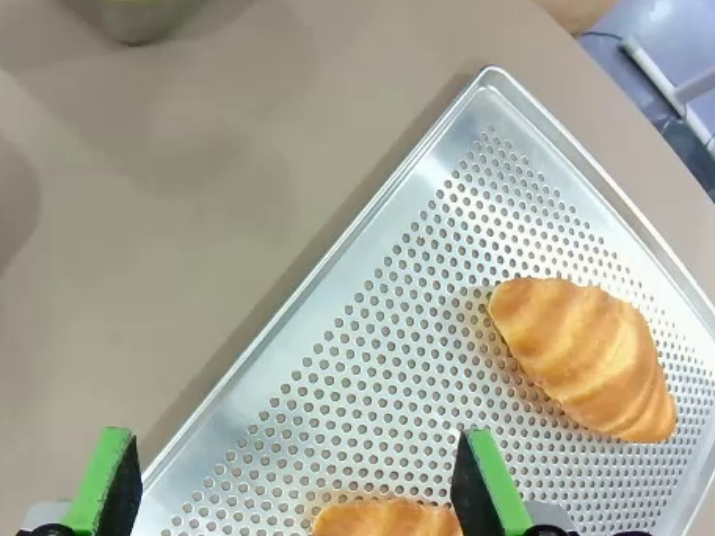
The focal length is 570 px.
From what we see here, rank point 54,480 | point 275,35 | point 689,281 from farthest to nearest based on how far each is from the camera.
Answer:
point 689,281 → point 275,35 → point 54,480

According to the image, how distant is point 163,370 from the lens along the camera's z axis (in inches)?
9.71

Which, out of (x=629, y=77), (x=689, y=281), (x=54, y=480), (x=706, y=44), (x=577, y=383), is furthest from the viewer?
(x=706, y=44)

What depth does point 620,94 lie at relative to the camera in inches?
13.91

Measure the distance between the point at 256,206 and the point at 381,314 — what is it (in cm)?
8.1

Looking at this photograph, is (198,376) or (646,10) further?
(646,10)

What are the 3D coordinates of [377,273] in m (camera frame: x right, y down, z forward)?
(0.010, 0.003, 0.280)

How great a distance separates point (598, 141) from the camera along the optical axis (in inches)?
13.35

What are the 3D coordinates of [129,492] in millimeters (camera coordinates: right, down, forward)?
(-49, 50, 111)

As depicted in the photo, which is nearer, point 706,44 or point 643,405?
point 643,405

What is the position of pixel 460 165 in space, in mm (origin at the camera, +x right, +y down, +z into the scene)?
(56, -56, 303)

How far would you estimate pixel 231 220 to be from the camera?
26.6 cm

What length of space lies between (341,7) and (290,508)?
268 mm

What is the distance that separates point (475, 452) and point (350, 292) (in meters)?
0.157

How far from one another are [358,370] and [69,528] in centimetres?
19.4

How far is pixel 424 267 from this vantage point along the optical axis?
28.8cm

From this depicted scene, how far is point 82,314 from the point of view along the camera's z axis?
0.784 ft

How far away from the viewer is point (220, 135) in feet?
0.884

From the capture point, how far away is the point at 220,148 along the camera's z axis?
269 millimetres

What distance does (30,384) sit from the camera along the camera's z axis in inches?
8.94

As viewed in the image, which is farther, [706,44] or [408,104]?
[706,44]

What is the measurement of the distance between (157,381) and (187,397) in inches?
0.61

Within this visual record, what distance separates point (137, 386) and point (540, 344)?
192 mm
